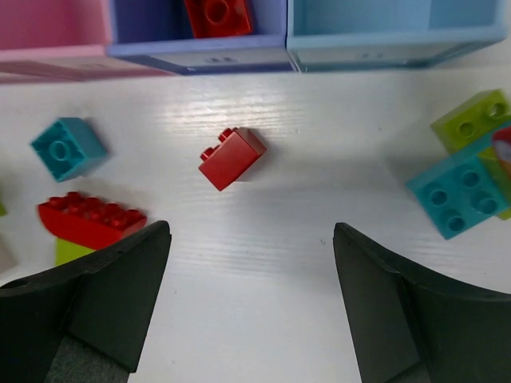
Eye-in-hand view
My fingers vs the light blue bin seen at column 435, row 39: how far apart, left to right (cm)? right: 6.5
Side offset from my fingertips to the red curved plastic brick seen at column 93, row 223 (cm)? left: 10.3
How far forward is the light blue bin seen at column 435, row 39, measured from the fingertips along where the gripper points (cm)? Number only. 2.8
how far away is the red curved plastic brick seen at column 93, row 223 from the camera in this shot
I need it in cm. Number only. 20.0
